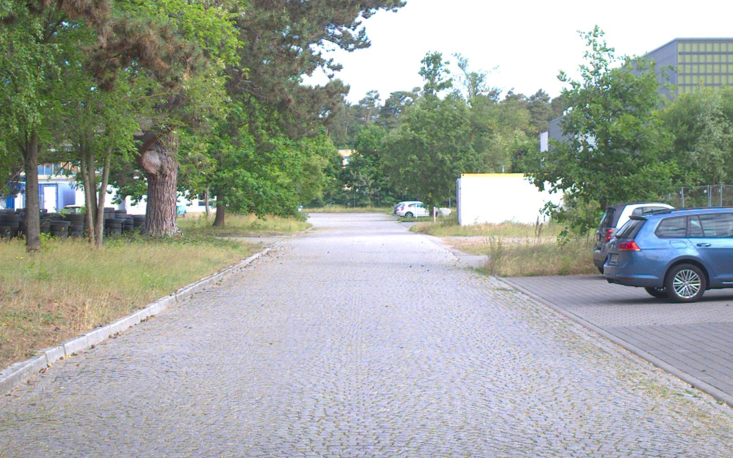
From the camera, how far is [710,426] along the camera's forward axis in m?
11.3

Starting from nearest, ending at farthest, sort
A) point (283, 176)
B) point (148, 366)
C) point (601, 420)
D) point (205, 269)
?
point (601, 420) → point (148, 366) → point (205, 269) → point (283, 176)

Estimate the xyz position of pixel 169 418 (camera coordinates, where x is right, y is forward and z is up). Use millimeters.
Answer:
(-1455, 11511, -1387)

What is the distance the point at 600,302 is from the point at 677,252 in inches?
67.0

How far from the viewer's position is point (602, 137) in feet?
117

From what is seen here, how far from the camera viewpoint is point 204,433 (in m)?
10.6

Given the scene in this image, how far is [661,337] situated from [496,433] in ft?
29.5

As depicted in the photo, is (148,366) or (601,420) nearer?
(601,420)

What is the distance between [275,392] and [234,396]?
1.21 feet

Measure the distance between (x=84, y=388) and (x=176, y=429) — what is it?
120 inches

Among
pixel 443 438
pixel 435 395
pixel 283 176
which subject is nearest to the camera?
pixel 443 438

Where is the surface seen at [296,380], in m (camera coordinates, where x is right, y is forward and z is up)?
(-0.61, 13.69, -1.32)

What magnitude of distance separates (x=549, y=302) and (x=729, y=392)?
1234cm

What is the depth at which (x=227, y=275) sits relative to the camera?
33.5 meters

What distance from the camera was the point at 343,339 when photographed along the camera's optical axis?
17.7m

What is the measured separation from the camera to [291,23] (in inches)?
1513

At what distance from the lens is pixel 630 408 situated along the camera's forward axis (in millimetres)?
12117

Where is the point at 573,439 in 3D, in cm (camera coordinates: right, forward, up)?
(137, 1038, -139)

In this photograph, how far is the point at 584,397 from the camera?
12.7 m

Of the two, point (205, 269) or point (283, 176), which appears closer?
point (205, 269)

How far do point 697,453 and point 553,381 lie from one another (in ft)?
12.6

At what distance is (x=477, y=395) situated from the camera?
12.6 metres
